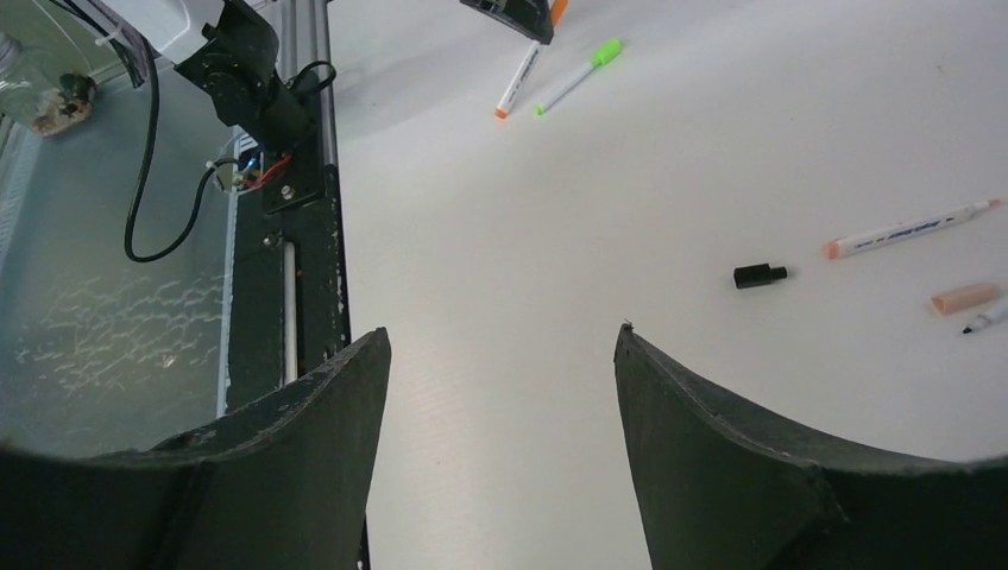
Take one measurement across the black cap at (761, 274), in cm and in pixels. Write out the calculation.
Actual size ≈ 3.5 cm
Edges: (735, 279), (785, 271)
Apparent size = √((785 - 735)² + (279 - 271)²) = 51 px
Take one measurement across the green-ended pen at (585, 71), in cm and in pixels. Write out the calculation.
Actual size ≈ 10.5 cm
Edges: (540, 114), (619, 40)
Apparent size = √((619 - 540)² + (114 - 40)²) = 108 px
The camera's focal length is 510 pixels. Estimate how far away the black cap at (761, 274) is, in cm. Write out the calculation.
Depth = focal length · actual size / apparent size = 510 · 3.5 / 51 = 35.0 cm
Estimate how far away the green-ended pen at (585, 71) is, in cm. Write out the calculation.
Depth = focal length · actual size / apparent size = 510 · 10.5 / 108 = 49.6 cm
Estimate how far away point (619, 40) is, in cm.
50.6
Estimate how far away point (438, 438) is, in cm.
38.5
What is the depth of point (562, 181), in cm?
45.2
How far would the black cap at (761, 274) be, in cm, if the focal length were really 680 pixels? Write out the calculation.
Depth = focal length · actual size / apparent size = 680 · 3.5 / 51 = 46.7 cm
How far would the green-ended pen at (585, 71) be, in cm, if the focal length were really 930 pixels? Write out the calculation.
Depth = focal length · actual size / apparent size = 930 · 10.5 / 108 = 90.4 cm
